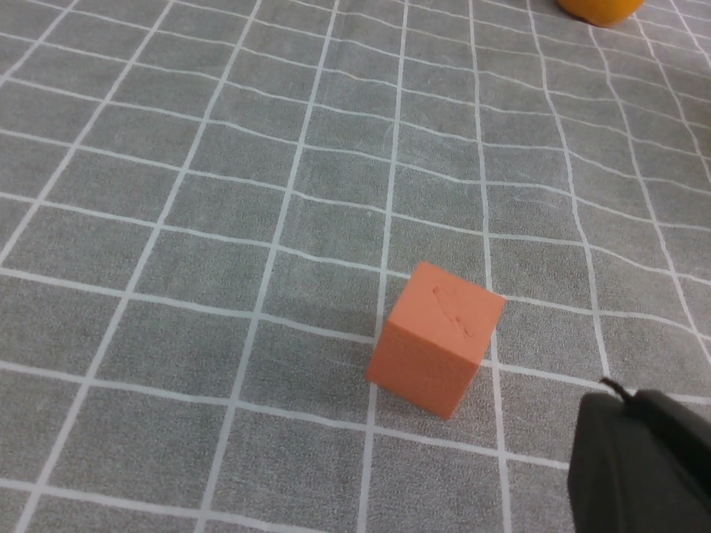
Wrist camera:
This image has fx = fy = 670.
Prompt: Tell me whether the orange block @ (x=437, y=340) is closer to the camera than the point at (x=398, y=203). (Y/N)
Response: Y

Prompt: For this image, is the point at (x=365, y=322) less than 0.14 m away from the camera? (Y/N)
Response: N

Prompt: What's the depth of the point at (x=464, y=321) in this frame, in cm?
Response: 22.5 cm

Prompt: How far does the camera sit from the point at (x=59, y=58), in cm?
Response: 33.8 cm

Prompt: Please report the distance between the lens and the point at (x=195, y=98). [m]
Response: 0.339 m

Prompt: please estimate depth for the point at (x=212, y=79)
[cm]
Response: 35.4 cm

